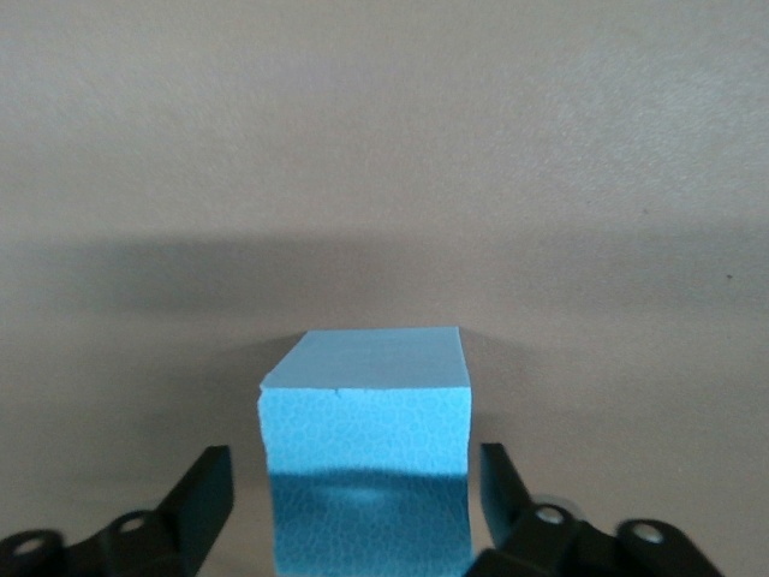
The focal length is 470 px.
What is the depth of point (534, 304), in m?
0.173
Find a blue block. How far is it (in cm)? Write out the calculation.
Location: (364, 409)
Endpoints: (267, 453), (467, 451)
Apparent size = sqrt((467 - 267)^2 + (453 - 451)^2) = 200 px
Real size ≈ 5.2 cm
Distance = focal length * real size / apparent size = 470 * 5.2 / 200 = 12.2 cm
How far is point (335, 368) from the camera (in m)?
0.133
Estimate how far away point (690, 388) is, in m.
0.175
